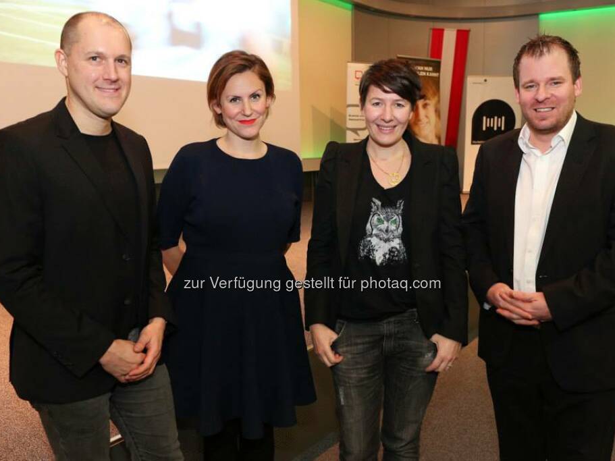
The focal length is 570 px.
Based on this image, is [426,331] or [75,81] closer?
[75,81]

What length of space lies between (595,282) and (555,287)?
105 mm

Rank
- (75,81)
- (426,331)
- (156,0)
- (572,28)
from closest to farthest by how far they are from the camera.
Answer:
1. (75,81)
2. (426,331)
3. (156,0)
4. (572,28)

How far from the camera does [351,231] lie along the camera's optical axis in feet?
5.82

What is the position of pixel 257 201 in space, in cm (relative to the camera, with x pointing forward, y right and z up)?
(181, -16, 9)

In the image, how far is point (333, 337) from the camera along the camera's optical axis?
180 centimetres

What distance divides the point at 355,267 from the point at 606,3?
9083 mm

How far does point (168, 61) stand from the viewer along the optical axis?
4810 mm

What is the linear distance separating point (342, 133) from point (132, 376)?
8268mm

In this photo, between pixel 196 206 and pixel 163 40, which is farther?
pixel 163 40

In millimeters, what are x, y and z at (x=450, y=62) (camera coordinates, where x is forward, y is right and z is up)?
(10107, 2574, 3021)

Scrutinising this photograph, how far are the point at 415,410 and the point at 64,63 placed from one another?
56.5 inches

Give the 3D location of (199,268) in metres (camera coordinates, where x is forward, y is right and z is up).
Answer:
(1.81, -0.34, -0.12)

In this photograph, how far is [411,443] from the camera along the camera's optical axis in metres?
1.85

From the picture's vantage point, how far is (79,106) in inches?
56.9

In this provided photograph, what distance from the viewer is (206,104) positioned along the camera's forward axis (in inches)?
205

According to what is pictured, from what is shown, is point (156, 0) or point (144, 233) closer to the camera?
point (144, 233)

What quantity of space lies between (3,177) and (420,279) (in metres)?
1.16

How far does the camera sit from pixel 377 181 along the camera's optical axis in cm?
179

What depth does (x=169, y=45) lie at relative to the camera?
187 inches

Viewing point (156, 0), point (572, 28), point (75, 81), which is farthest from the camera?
point (572, 28)

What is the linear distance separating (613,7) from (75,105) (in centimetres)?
963

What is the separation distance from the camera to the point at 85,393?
55.7 inches
